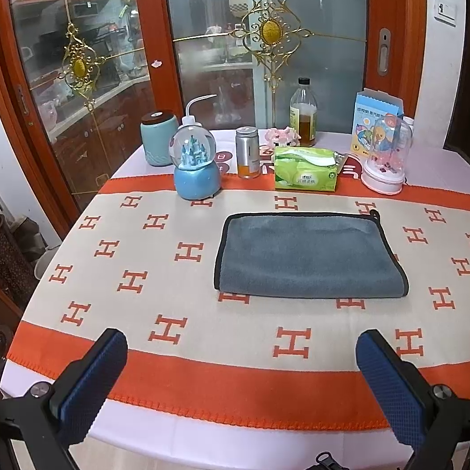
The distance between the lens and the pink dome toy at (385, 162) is 52.9 cm.
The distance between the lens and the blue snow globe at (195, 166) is 53.3 cm.
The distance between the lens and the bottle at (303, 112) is 65.2 cm.
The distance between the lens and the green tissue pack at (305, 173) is 54.0 cm.
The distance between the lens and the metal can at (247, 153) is 58.5 cm.
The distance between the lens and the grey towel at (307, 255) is 43.7 cm.
